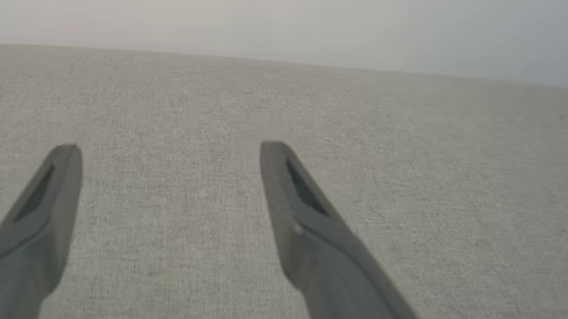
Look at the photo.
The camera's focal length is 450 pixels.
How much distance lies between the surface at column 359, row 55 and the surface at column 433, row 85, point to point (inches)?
Approximately 9.7in.

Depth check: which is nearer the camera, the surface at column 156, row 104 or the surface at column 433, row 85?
The surface at column 156, row 104.

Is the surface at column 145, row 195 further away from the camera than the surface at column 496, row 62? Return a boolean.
False

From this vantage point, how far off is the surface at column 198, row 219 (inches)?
Approximately 10.8in.

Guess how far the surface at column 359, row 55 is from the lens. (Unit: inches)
Approximately 28.5in.

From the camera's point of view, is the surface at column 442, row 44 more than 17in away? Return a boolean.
True

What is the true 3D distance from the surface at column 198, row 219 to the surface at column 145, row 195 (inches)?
Approximately 1.5in.

